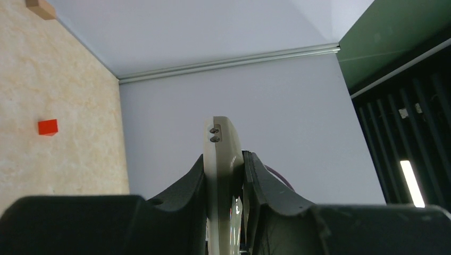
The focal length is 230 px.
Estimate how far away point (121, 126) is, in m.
0.84
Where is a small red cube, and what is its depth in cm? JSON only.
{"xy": [47, 126], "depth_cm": 42.6}
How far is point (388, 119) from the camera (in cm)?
219.9
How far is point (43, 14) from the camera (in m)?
0.48
